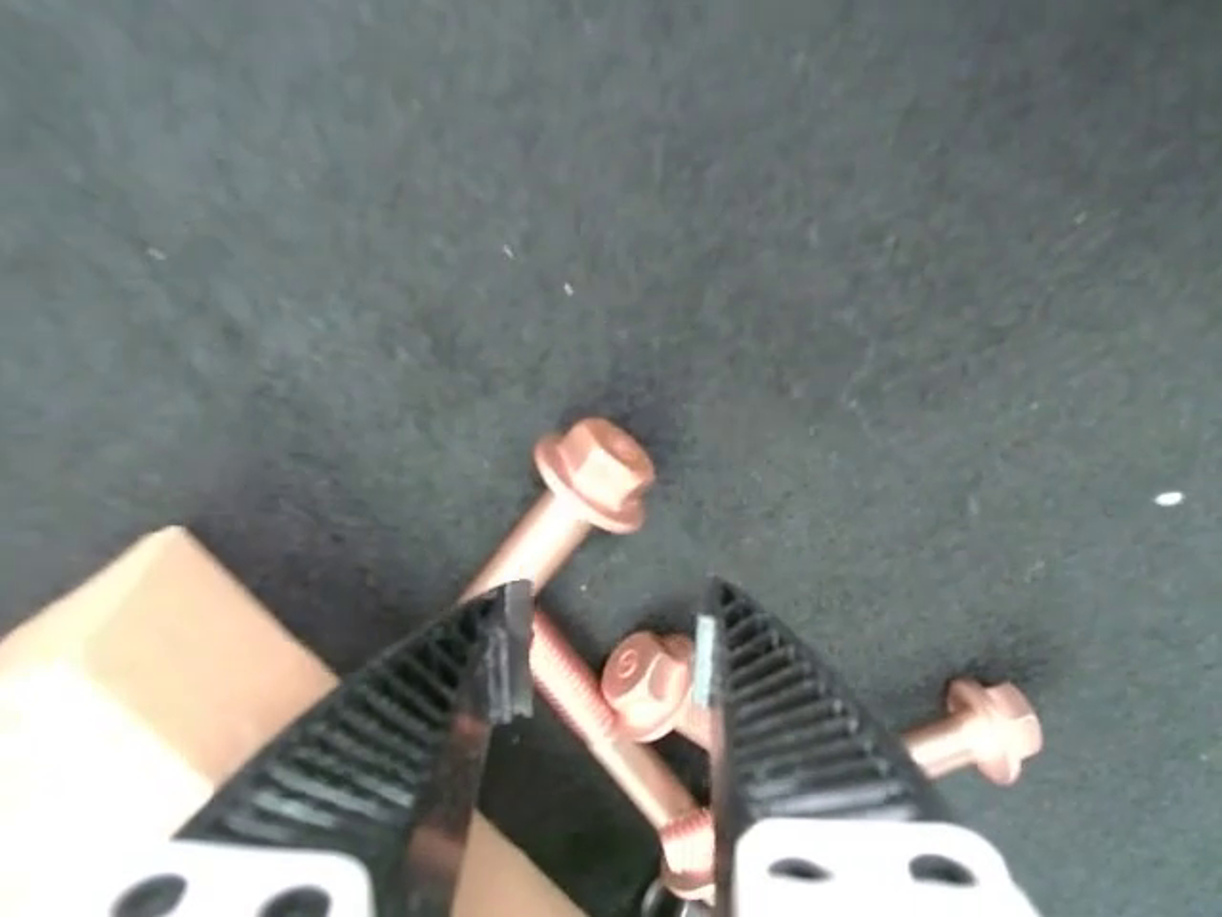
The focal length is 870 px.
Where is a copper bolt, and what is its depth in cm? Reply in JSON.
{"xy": [990, 730], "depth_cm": 15.6}
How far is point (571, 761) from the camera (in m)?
0.169
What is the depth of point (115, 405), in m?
0.133
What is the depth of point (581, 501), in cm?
13.4
